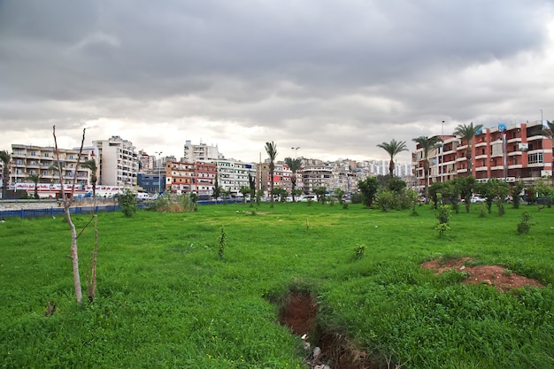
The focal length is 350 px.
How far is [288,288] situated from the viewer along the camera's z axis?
7.81 m

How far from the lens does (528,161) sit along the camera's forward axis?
189 ft

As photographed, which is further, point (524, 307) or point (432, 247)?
point (432, 247)

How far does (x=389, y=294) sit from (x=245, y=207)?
39.3 metres

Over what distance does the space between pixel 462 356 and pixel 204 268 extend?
6.42 meters

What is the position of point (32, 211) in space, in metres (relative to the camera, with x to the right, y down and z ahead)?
(-17.67, 1.92, 24.98)

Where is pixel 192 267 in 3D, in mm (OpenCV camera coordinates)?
(-2256, 2220, 9234)

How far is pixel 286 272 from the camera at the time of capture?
892 cm

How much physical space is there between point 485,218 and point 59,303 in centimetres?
2541

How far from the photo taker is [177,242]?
13.2 metres

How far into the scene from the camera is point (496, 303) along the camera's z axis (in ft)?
18.0

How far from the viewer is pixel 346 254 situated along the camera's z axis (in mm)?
11133

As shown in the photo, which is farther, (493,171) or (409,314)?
(493,171)

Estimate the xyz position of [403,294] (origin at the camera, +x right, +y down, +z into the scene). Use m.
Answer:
(2.32, 2.02, 6.37)

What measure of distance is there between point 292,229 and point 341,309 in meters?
11.8

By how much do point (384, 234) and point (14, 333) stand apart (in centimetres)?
1363

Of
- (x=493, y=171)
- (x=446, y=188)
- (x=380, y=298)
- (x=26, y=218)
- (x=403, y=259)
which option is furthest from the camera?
(x=493, y=171)

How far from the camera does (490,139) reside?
206ft

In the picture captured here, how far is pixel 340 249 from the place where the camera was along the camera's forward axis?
1209 centimetres

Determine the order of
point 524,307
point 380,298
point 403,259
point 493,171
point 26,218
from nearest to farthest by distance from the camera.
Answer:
point 524,307 < point 380,298 < point 403,259 < point 26,218 < point 493,171

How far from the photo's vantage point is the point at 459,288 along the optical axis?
6.17m

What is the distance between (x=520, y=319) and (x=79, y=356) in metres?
6.29

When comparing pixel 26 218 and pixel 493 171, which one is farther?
pixel 493 171
